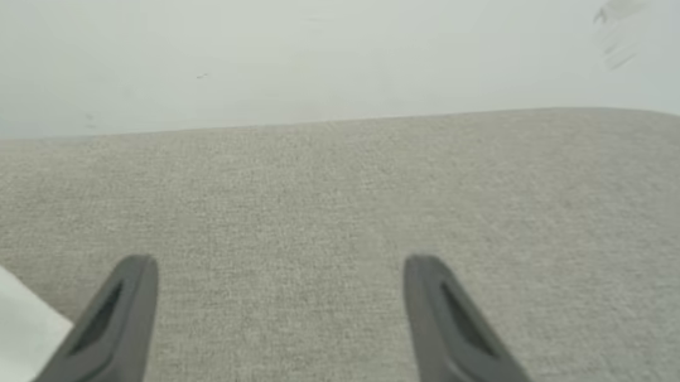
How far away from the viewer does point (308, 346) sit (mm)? The depth is 218 millimeters.
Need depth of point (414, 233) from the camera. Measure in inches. 11 inches, roughly.
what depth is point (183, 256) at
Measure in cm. I'd say 26 centimeters.
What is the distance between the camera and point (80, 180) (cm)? Maybe 32 centimeters.
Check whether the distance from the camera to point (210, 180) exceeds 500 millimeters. no
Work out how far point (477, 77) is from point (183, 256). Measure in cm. roughly 40 centimeters
